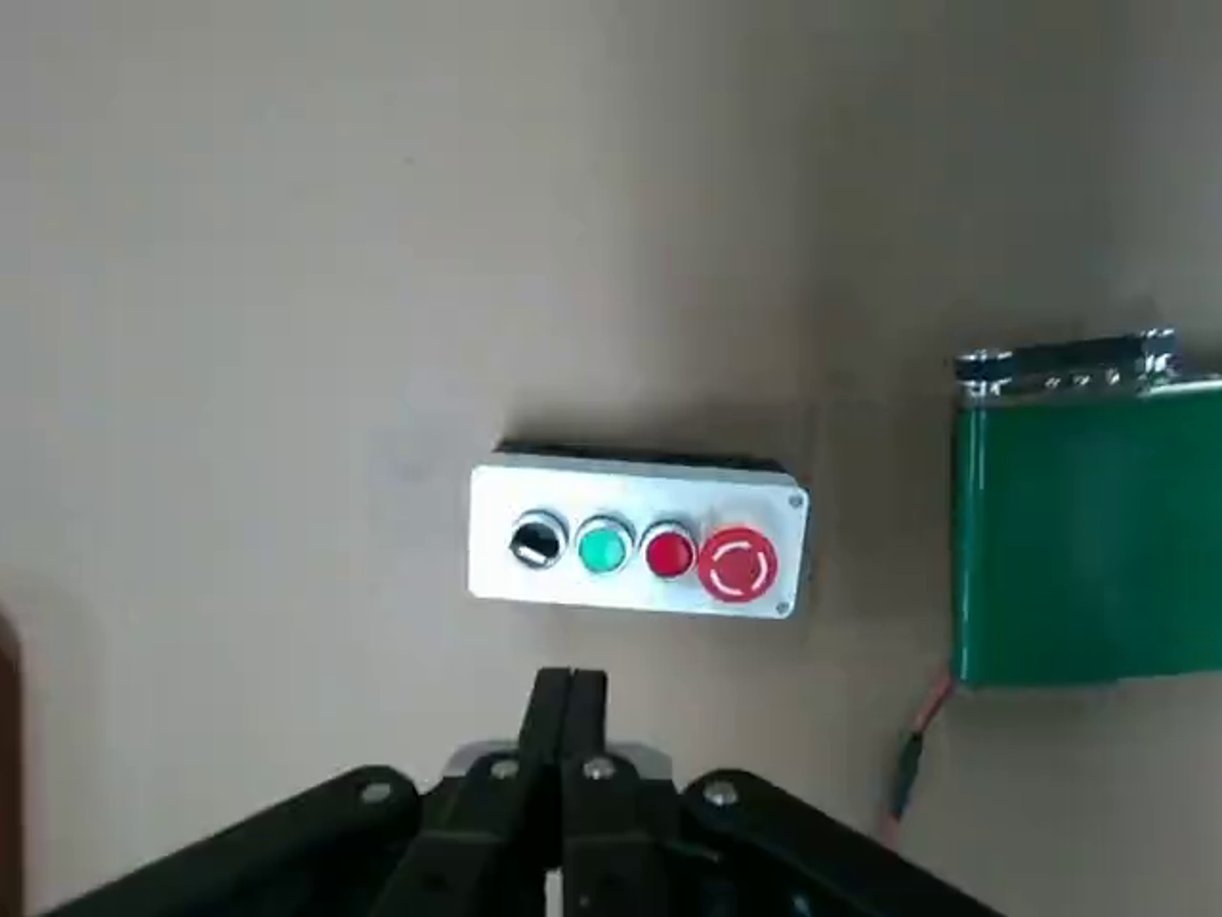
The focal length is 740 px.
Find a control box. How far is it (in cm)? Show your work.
Position in the image: (638, 549)
Edge pixels: (468, 522), (803, 546)
Apparent size = sqrt((803 - 468)**2 + (546 - 522)**2) = 336 px
Physical size ~ 17.1 cm
Depth = focal length * physical size / apparent size = 740 * 17.1 / 336 = 37.7 cm
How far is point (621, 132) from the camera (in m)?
0.396
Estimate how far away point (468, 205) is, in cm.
40.6
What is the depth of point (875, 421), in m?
0.428
